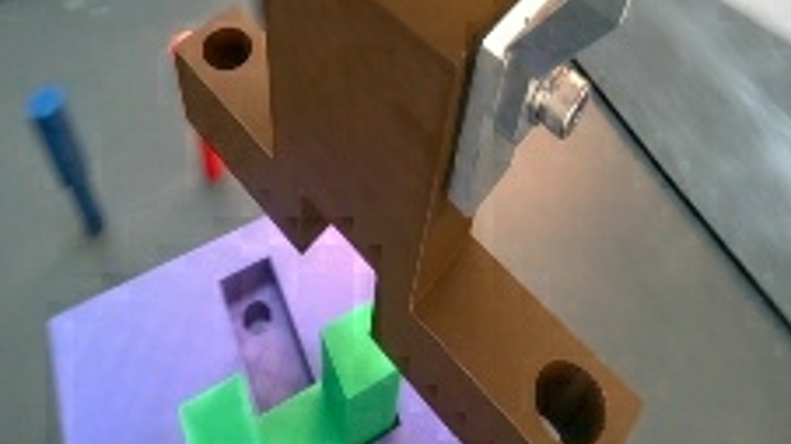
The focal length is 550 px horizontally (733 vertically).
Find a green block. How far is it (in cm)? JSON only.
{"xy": [362, 382], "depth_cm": 25.2}
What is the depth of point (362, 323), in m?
0.27
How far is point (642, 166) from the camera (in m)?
0.46
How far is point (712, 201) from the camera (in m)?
0.43
